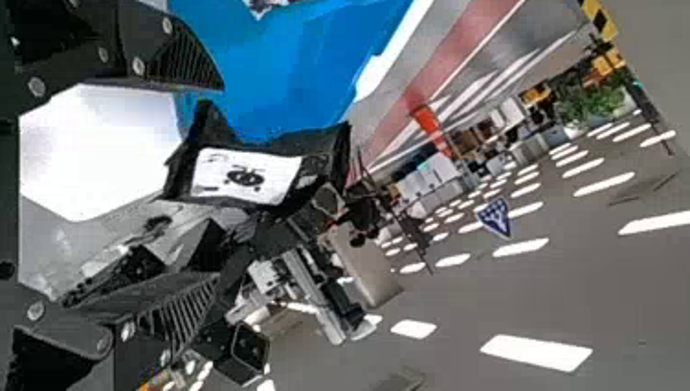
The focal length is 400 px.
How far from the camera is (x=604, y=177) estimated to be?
21.320 ft

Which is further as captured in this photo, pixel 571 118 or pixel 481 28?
pixel 571 118

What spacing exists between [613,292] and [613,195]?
2.704 m

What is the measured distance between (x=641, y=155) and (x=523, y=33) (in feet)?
12.485

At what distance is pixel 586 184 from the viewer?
670.6cm

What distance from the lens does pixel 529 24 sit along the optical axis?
13.684 feet

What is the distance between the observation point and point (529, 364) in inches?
127.17

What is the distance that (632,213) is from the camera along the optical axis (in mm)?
4693

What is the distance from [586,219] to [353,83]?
5.885m

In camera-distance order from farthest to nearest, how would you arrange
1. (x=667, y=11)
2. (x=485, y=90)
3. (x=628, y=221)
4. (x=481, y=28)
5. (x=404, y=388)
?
(x=485, y=90) > (x=628, y=221) > (x=404, y=388) > (x=481, y=28) > (x=667, y=11)

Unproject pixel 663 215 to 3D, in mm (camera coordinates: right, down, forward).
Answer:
(3470, 220, 4214)

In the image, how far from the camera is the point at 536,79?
27.822ft

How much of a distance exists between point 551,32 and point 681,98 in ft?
11.999

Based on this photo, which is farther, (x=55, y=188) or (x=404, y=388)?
(x=404, y=388)

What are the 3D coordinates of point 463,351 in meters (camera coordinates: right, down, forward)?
(1.215, 1.601, 4.020)

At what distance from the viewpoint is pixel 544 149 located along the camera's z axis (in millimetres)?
10119

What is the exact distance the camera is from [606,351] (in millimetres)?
2841

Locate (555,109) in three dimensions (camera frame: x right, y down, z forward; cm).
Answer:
(531.6, -218.6, 990.1)

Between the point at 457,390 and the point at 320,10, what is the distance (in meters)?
3.821

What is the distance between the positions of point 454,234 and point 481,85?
10.967 ft

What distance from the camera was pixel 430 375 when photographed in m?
3.945

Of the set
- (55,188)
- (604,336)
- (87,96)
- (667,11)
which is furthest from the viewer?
(604,336)

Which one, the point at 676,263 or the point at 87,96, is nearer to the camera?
the point at 87,96
